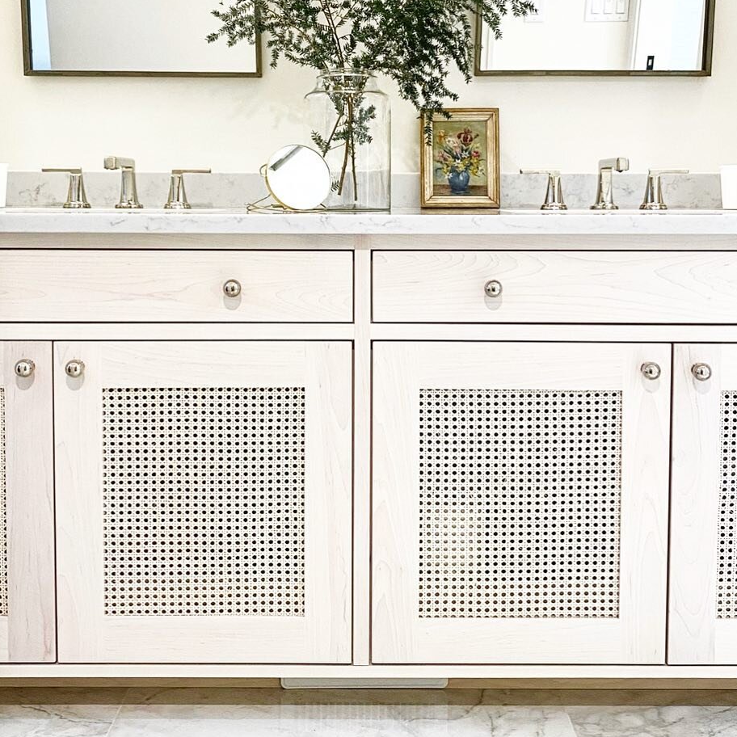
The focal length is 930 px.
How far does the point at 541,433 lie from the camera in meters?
1.53

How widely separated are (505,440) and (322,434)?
0.99ft

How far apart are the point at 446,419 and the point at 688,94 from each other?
1036 mm

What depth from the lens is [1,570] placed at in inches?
61.0

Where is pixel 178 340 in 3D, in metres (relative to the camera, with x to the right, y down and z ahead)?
(-0.31, -0.05, 1.50)

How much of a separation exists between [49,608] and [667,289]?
114 centimetres

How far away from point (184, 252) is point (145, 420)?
283 millimetres

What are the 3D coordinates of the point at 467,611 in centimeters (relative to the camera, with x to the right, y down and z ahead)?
(16, 40, 156)

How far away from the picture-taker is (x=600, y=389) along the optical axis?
1.52 m

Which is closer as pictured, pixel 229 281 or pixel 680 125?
pixel 229 281

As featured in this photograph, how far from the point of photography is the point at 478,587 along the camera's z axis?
1556 millimetres

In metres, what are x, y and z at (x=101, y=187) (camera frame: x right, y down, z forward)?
(-0.59, -0.40, 2.03)

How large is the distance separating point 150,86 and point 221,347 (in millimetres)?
817

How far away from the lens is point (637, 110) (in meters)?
2.04

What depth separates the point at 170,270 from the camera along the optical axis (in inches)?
58.7

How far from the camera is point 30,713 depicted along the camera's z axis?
1657mm

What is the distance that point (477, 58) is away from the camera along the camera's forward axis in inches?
78.9

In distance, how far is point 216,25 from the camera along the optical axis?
6.52 ft

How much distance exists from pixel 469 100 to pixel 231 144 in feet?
1.76

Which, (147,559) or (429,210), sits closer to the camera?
(147,559)
